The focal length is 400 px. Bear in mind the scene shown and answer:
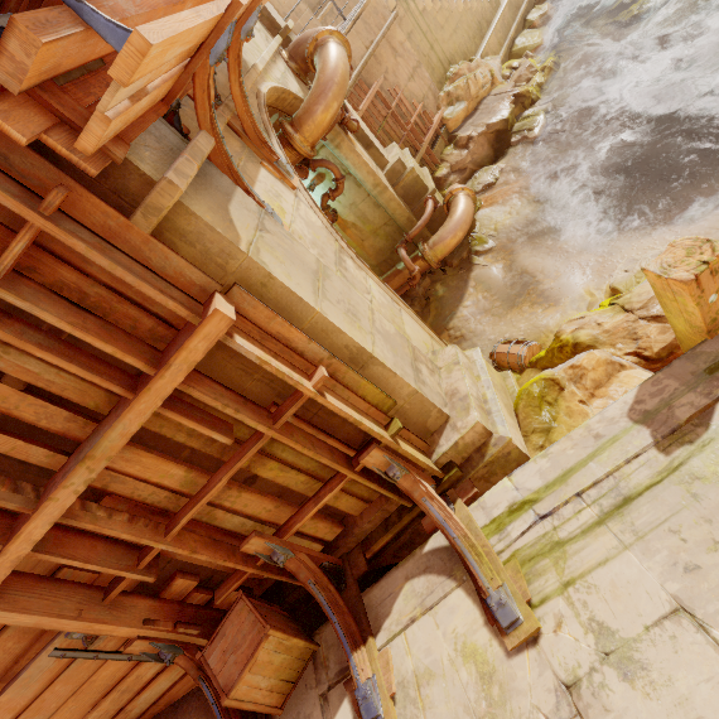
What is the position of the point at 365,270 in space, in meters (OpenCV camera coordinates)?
(0.07, -1.03, 4.68)

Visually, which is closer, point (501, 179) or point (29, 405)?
point (29, 405)

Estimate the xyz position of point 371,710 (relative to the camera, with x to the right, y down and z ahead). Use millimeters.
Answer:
(94, 2613, 3020)

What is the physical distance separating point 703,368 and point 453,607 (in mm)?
2878

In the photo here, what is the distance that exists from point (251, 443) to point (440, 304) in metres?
6.55

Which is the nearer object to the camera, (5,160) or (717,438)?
(5,160)

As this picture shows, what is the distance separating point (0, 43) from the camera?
5.28 feet

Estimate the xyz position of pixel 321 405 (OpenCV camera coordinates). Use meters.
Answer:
(-0.31, 0.38, 3.37)

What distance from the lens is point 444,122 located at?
11.1m

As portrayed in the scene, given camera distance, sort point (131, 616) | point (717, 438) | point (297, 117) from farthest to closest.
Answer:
1. point (297, 117)
2. point (131, 616)
3. point (717, 438)

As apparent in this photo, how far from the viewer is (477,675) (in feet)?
9.50

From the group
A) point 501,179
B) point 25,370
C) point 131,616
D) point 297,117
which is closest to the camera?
point 25,370

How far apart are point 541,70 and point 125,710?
16341mm

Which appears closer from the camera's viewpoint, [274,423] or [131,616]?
[274,423]

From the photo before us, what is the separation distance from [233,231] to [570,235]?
24.6 feet

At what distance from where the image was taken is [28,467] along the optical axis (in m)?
2.90

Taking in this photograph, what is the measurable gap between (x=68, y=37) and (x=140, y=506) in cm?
295

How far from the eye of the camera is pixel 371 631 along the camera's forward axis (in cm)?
347

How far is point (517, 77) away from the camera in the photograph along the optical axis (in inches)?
468

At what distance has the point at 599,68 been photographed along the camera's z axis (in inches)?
413

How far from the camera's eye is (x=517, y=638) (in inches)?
112

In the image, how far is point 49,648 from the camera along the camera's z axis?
3.26 meters

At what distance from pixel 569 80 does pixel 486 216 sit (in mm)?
5367
